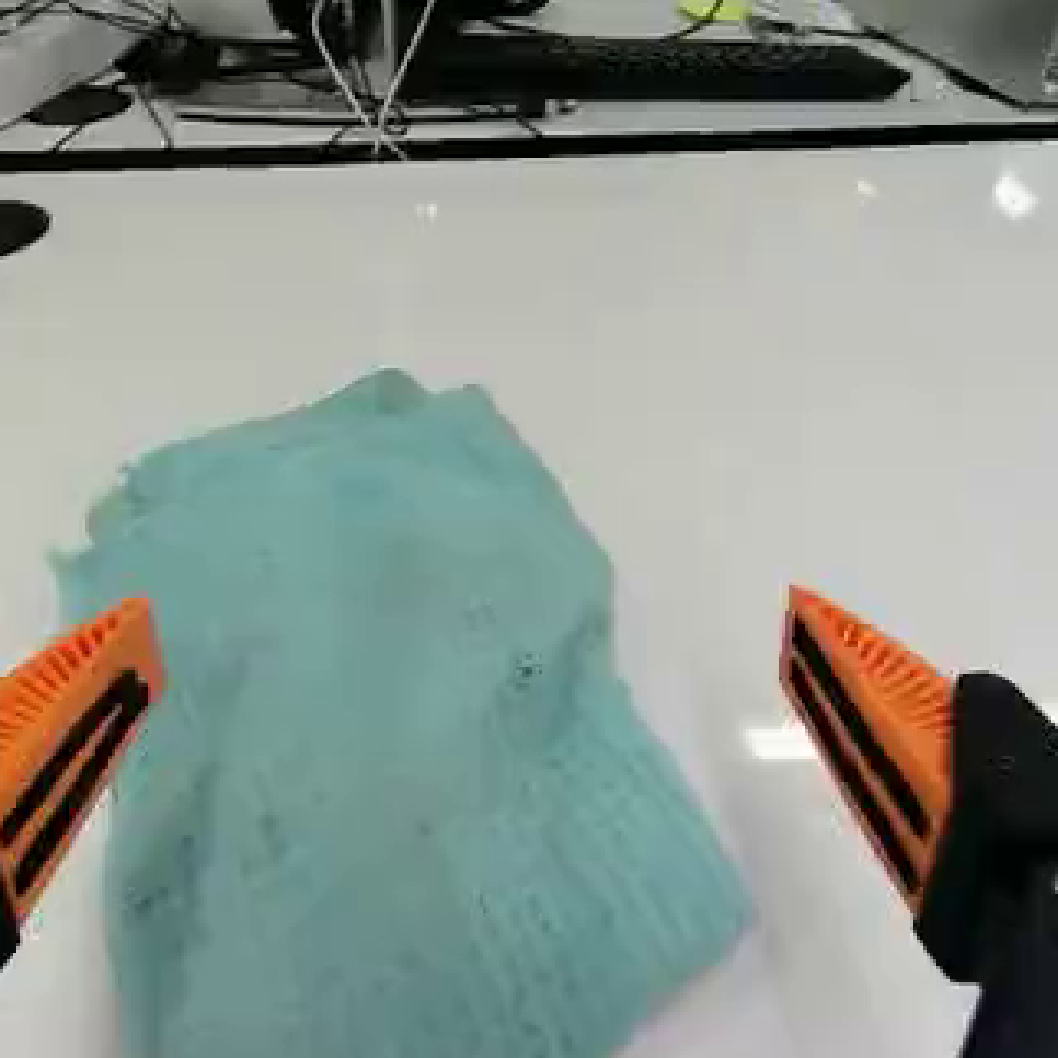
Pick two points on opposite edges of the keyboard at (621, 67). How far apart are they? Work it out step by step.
Real size ≈ 42.1 cm
Edges: (412, 67), (895, 67)
Size in the image = 895 − 412 = 483 px
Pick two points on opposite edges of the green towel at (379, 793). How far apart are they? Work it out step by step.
Real size ≈ 15.3 cm
Edges: (108, 852), (647, 735)
Size in the image = √((647 − 108)² + (852 − 735)²) = 552 px
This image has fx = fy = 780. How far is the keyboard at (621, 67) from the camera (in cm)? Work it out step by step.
Distance from the camera = focal length × real size / size in the image = 780 × 42.1 / 483 = 68.0 cm
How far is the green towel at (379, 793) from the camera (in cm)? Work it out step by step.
Distance from the camera = focal length × real size / size in the image = 780 × 15.3 / 552 = 21.6 cm
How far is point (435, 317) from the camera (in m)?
0.439
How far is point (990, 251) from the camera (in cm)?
49.8
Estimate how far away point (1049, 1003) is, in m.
0.091
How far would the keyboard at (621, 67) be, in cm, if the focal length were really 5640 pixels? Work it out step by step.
Distance from the camera = focal length × real size / size in the image = 5640 × 42.1 / 483 = 491.6 cm
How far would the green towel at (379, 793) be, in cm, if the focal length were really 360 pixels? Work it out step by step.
Distance from the camera = focal length × real size / size in the image = 360 × 15.3 / 552 = 10.0 cm
